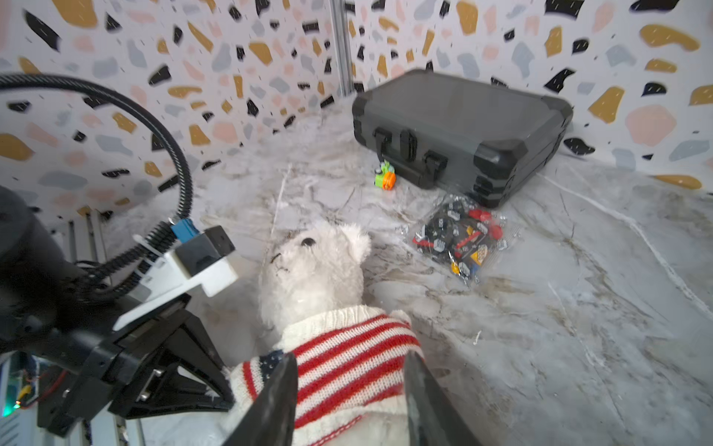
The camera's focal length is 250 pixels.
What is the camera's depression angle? 45 degrees
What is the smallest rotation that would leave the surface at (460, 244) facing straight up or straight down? 23 degrees
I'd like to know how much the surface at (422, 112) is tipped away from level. 1 degree
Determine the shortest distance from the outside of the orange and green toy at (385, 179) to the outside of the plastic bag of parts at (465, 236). 105 mm
